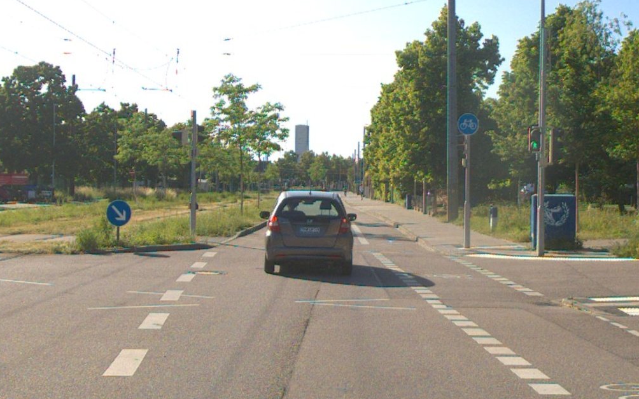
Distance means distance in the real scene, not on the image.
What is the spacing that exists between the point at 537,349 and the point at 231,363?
3.14m

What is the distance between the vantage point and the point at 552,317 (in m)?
13.2

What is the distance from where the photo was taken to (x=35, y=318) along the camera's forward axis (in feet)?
41.2

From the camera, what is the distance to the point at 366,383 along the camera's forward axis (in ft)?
27.6

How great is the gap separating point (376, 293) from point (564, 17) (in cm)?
5026

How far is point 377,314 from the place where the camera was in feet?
43.7

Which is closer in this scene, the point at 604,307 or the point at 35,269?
the point at 604,307

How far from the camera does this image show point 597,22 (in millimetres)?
56816

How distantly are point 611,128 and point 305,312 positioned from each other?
2219cm

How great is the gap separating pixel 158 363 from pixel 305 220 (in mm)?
9313

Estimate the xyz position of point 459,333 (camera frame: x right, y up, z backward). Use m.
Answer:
(1.57, -1.43, -11.50)

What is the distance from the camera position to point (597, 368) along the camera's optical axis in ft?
29.8

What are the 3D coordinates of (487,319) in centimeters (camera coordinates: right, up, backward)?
(214, -145, -1300)

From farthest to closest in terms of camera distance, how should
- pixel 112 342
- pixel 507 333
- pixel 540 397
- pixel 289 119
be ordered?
pixel 289 119 → pixel 507 333 → pixel 112 342 → pixel 540 397

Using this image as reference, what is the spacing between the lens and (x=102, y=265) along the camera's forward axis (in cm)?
2077

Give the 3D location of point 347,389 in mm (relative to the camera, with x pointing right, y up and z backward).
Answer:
(218, -1424, -8098)

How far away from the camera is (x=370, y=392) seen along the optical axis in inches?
314

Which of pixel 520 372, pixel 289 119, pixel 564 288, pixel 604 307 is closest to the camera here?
pixel 520 372

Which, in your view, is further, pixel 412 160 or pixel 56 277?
pixel 412 160

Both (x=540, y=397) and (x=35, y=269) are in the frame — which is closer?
(x=540, y=397)

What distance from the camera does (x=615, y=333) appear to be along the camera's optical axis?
11.5 m

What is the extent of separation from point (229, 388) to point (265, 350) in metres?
2.03

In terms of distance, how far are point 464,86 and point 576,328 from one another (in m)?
46.2
